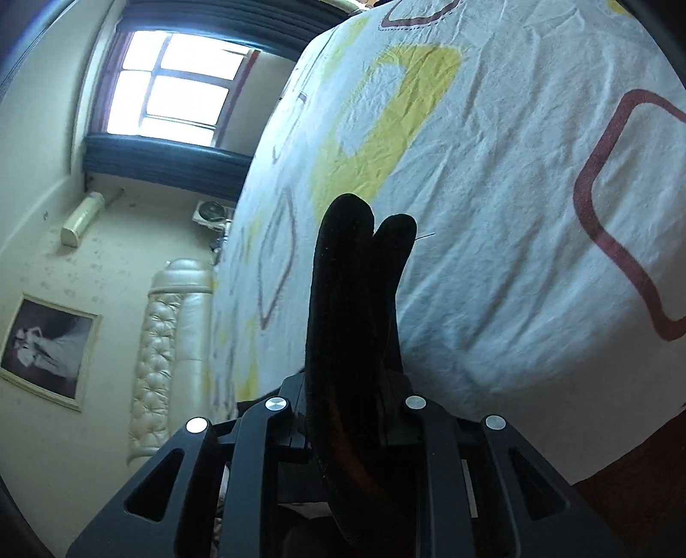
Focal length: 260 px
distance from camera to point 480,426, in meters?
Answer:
approx. 0.065 meters
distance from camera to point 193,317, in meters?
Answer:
approx. 1.669 meters
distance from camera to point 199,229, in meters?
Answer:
approx. 2.726 meters
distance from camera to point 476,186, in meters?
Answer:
approx. 0.152 meters
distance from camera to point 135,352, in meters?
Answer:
approx. 1.515 meters
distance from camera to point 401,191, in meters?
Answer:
approx. 0.207 meters
